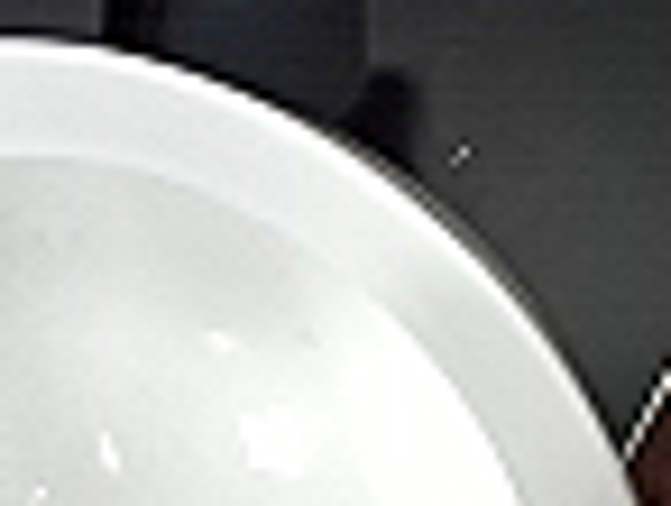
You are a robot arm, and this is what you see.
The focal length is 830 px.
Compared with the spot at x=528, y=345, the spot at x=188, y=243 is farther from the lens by 1 inch.
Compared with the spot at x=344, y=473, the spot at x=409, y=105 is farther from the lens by 11 inches.
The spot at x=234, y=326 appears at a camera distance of 6 inches.
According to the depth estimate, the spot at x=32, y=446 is 7 inches from the camera.
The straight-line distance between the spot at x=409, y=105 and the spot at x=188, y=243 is 11 inches.
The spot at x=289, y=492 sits 6 inches from the camera.
